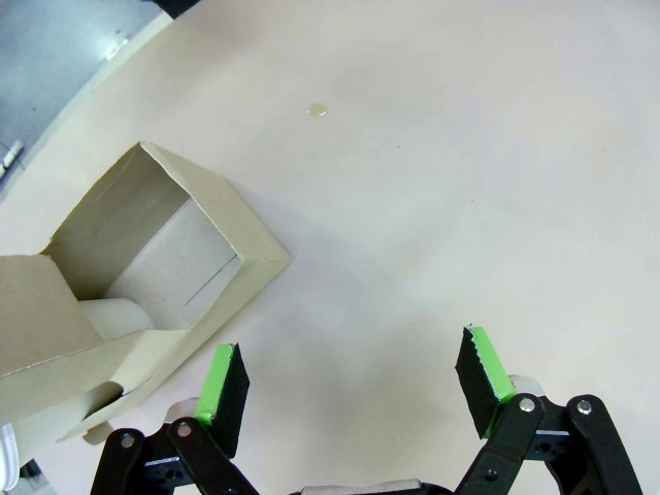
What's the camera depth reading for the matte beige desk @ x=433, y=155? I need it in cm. Close to 23 cm.
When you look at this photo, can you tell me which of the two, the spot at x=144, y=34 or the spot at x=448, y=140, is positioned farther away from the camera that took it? The farther one is the spot at x=144, y=34.
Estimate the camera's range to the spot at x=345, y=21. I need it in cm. It's roughly 25 cm from the lens.
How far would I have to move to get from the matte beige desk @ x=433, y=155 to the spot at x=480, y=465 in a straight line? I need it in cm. Best guess: 20 cm.
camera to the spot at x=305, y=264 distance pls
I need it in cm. 24 cm or so.
